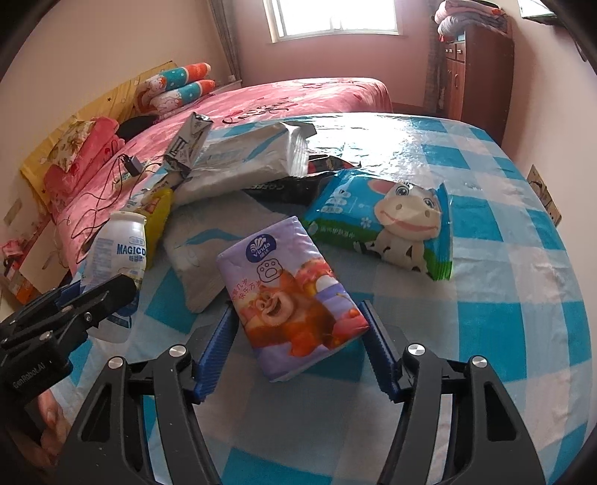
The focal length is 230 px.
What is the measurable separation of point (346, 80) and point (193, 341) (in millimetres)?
1503

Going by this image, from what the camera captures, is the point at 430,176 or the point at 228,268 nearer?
the point at 228,268

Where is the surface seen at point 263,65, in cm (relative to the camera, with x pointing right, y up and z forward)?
(-44.8, 219.0, 212.1)

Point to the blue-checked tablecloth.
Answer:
(503, 297)

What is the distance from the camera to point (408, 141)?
26.0 cm

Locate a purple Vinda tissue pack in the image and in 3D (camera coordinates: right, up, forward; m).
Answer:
[286,291], at (-0.006, -0.021, 0.105)

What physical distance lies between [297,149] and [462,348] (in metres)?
0.173

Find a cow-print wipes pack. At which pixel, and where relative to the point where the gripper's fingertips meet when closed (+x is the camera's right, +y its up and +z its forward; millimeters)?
(385, 219), offset (52, 54, 8)

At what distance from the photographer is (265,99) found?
3.128 ft

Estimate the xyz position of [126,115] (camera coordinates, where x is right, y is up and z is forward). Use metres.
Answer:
(-1.633, 1.228, 1.417)

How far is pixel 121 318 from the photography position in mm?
105

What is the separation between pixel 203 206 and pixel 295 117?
0.296 metres

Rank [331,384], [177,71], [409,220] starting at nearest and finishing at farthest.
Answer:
[331,384], [409,220], [177,71]

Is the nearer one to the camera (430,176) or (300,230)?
(300,230)

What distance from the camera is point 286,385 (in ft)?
0.359

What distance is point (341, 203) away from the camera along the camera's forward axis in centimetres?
15.4

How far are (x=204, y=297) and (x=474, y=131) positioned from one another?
450 millimetres

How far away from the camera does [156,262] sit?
19.2 centimetres

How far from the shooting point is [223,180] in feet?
0.537

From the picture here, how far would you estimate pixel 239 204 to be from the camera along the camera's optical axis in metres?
0.176
